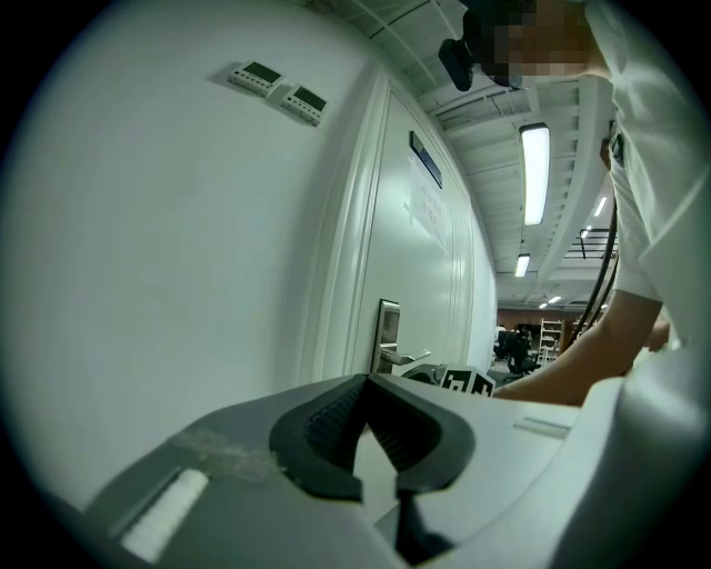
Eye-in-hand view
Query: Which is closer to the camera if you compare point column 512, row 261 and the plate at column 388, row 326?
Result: the plate at column 388, row 326
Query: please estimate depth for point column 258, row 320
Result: about 199 mm
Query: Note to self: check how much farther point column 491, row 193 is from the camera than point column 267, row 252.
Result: about 1178 mm
